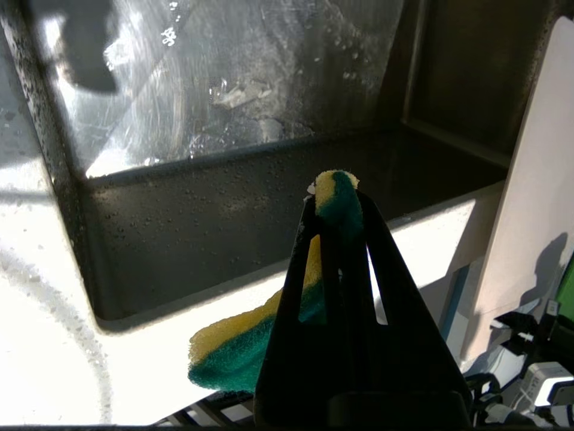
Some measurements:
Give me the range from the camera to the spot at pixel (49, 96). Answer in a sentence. The distance between the lens and the spot at pixel (49, 96) is 0.365 metres.
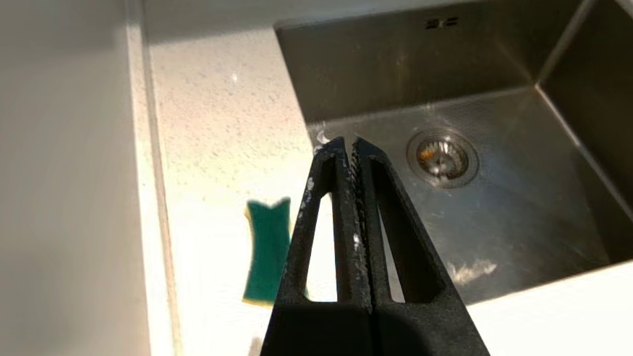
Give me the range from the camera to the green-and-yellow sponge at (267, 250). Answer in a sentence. The distance between the lens and the green-and-yellow sponge at (267, 250) is 0.404 metres.
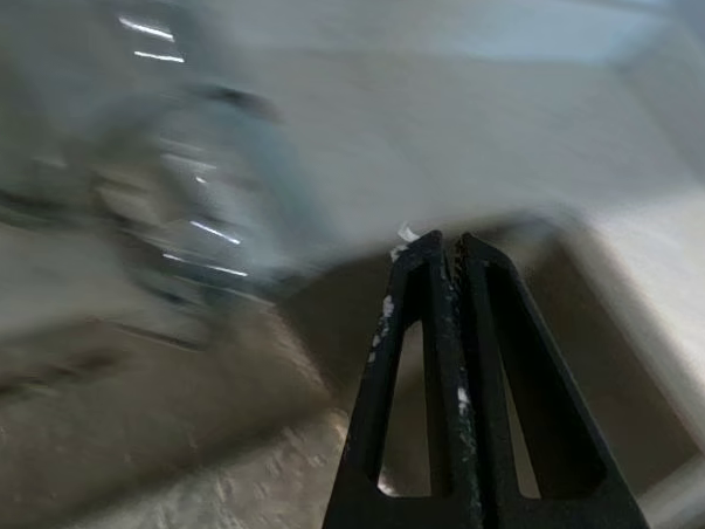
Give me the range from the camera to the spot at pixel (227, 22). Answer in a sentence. The distance between the lens and the spot at pixel (227, 22) is 0.314 metres.
